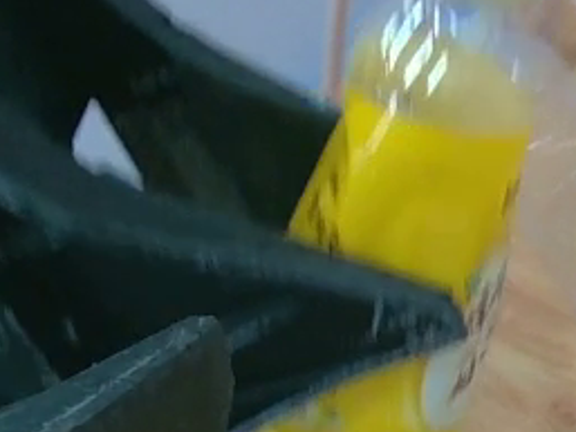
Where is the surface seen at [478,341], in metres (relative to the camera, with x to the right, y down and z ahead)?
(0.046, 0.030, 0.229)

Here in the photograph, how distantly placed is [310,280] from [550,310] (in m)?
0.38

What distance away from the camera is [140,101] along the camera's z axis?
257 mm

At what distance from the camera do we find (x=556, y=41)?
72.0 cm

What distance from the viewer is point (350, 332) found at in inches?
8.20

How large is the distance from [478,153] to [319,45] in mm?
671

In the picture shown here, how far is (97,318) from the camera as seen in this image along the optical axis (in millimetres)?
203

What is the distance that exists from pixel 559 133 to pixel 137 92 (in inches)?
9.22

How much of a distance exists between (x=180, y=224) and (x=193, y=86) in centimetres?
6.7

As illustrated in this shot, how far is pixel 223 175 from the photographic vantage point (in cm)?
26.7

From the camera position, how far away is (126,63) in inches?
9.90

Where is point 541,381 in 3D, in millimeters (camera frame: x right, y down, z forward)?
(138, 91, 512)

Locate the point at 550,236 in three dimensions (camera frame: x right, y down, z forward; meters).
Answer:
(0.129, 0.010, 0.464)

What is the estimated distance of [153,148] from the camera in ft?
0.87

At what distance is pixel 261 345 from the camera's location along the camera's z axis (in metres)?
0.21

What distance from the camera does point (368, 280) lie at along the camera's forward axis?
0.20 metres

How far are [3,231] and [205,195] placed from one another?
86mm
